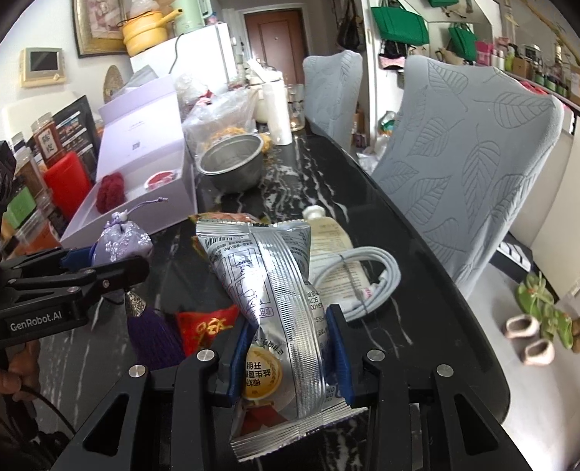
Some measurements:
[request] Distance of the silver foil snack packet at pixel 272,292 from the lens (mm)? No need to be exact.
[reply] 93
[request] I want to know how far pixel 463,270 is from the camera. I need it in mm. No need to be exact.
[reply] 343
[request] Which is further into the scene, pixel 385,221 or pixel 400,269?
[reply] pixel 385,221
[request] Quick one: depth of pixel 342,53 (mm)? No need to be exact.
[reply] 656
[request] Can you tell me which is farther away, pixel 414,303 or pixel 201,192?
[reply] pixel 201,192
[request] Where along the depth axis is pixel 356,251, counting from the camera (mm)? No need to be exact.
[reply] 183
